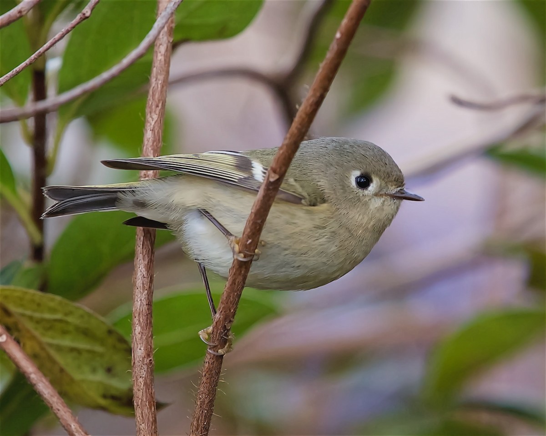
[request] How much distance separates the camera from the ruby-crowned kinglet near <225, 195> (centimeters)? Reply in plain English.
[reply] From the viewpoint of this photo, the ruby-crowned kinglet near <225, 195> is 23.8 cm away.
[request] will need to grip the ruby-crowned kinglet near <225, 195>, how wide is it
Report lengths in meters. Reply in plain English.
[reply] The estimated width of the ruby-crowned kinglet near <225, 195> is 0.034 m.
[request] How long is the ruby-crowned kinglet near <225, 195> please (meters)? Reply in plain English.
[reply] Measured end to end, the ruby-crowned kinglet near <225, 195> is approximately 0.094 m.
